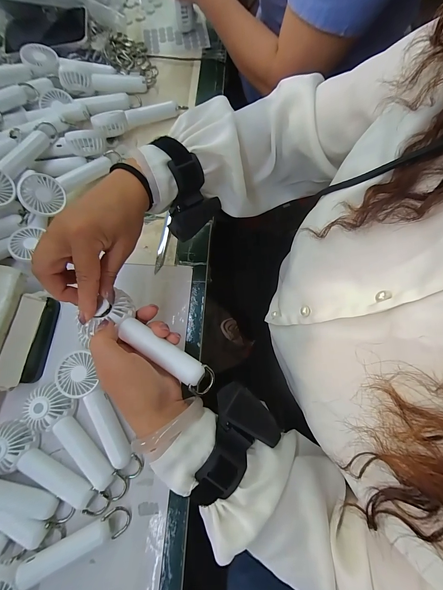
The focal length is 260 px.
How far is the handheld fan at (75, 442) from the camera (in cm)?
31.0
